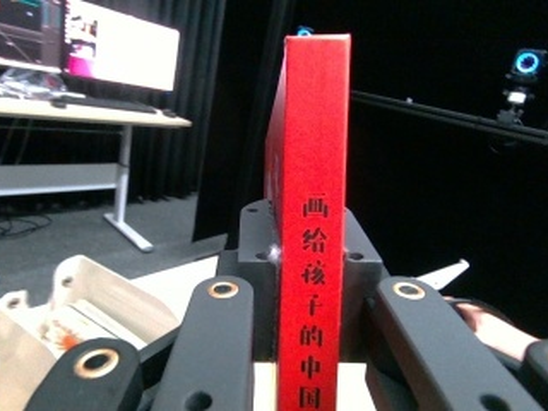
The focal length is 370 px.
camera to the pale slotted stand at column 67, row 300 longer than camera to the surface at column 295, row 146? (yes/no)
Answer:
yes
